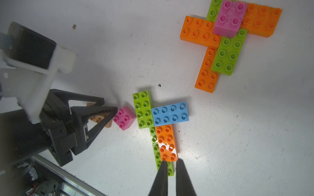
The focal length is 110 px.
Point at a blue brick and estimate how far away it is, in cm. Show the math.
Position in the image: (170, 113)
Opposite edges: (152, 117), (187, 111)
Apparent size = √((187 - 152)² + (117 - 111)²) = 36 px
Actual size ≈ 6.2 cm
Depth = focal length · actual size / apparent size = 110 · 6.2 / 36 = 18.9 cm
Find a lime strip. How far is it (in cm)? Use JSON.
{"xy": [156, 152], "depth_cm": 20.9}
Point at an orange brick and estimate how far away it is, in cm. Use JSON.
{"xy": [166, 142], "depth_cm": 19.6}
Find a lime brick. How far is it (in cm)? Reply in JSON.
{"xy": [142, 110], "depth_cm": 20.3}
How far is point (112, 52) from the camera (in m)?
0.218
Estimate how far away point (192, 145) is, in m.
0.202
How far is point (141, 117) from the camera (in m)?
0.206
